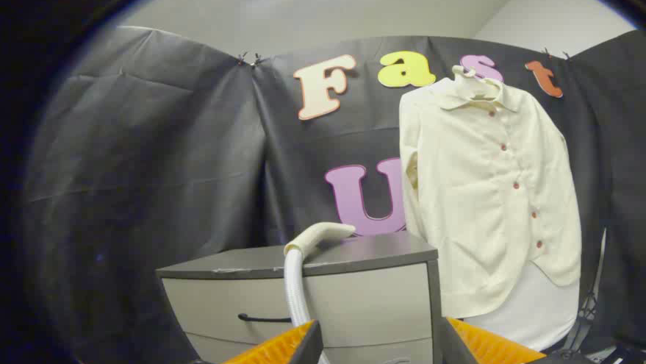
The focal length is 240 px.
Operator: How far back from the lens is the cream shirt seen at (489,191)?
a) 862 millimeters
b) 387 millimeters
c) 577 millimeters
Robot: b) 387 millimeters
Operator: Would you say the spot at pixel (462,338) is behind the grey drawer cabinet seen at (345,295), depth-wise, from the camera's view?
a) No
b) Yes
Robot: a) No
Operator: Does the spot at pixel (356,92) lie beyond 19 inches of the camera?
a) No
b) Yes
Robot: b) Yes
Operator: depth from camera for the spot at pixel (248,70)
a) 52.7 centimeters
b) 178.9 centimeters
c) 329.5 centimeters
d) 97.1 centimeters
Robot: d) 97.1 centimeters
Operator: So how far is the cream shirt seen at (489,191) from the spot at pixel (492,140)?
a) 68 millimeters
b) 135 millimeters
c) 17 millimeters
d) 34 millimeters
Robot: b) 135 millimeters
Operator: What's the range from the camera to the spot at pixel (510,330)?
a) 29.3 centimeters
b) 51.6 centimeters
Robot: a) 29.3 centimeters
